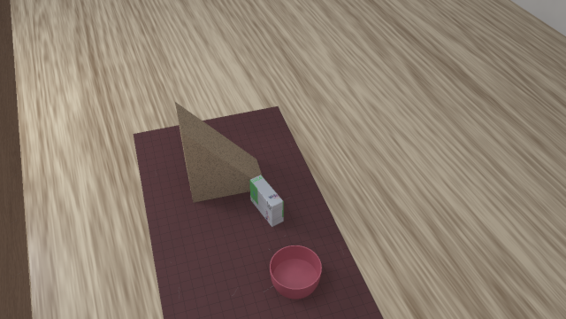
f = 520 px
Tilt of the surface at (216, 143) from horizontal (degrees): 51 deg
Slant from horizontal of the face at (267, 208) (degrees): 89 deg
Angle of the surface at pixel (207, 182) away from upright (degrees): 0 deg
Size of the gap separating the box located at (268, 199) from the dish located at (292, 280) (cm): 6 cm
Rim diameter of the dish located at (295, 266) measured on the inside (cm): 7 cm
